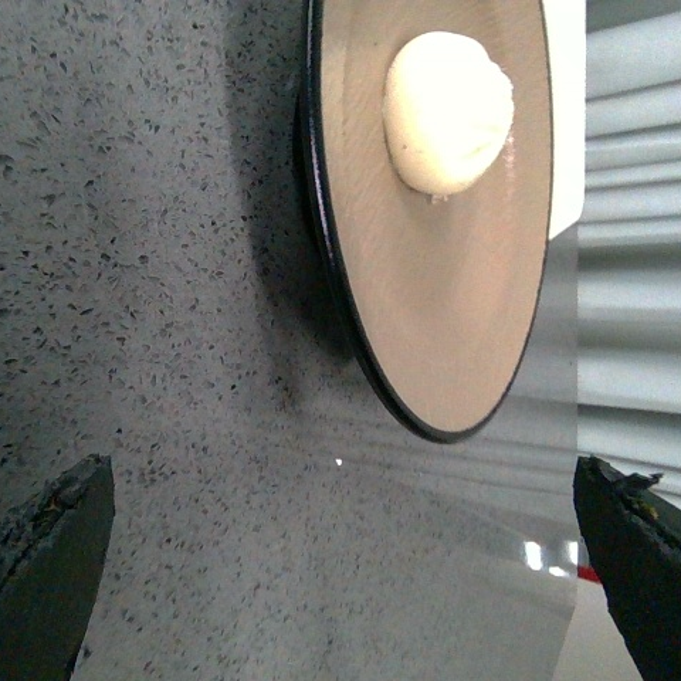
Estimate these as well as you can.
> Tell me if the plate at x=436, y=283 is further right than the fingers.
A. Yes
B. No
A. Yes
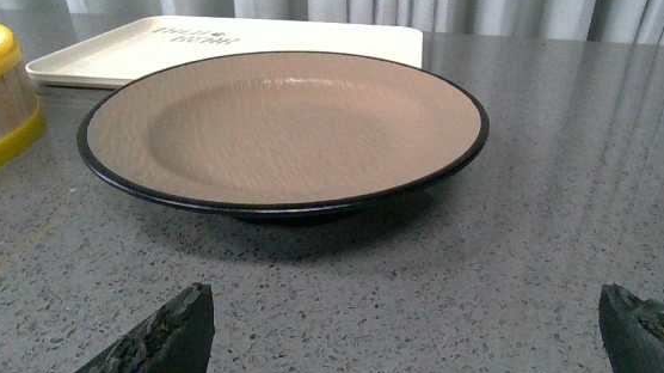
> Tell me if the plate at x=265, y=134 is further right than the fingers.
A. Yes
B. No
B. No
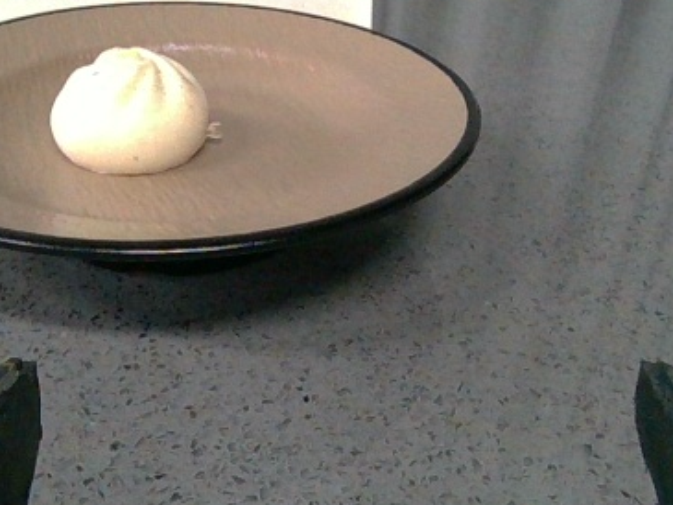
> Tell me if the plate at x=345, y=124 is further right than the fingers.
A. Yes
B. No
A. Yes
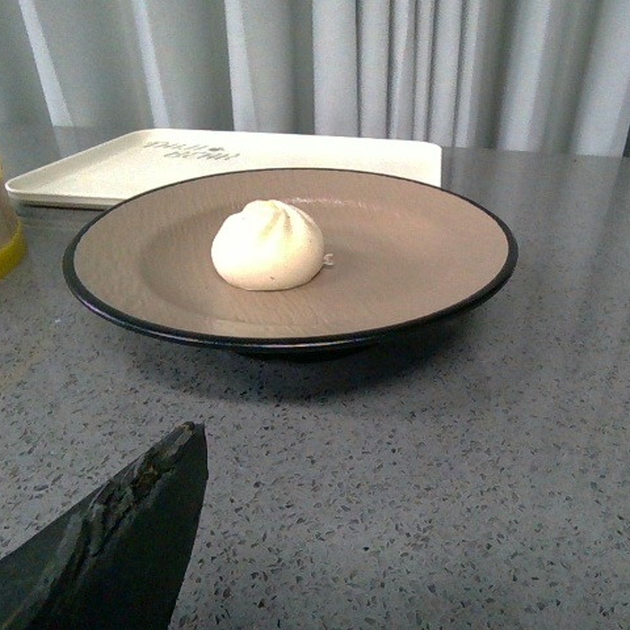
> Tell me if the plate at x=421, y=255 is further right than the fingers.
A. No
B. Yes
B. Yes
